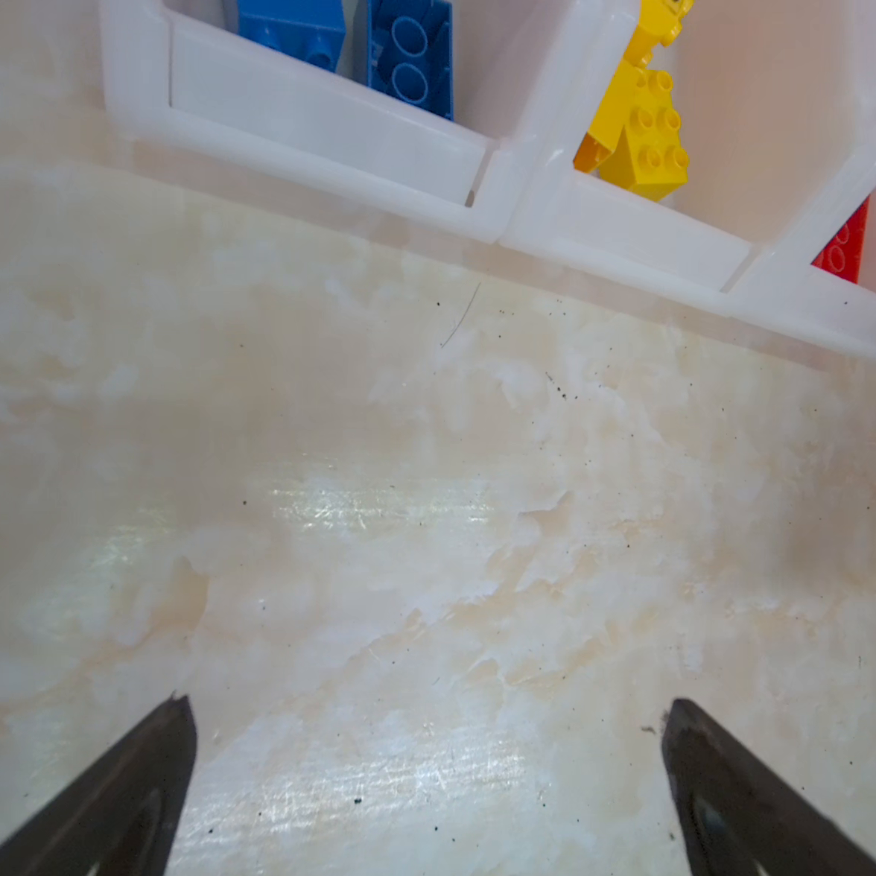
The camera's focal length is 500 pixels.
(1) Where does the blue brick at pixel [405, 66] sit laterally compared with the fingertips?
Solution: 0.005 m to the left
(2) Horizontal alignment with the yellow lego at pixel [649, 162] requires moving which way, left or right?
A: right B: left
Solution: A
(3) Please estimate how far the blue brick at pixel [405, 66] lies ahead of the gripper tips along its pointing axis.
A: 0.145 m B: 0.080 m
Solution: A
(4) In the direction the gripper is pointing, how far off is the yellow lego at pixel [649, 162]?
A: 0.340 m B: 0.174 m
Solution: B
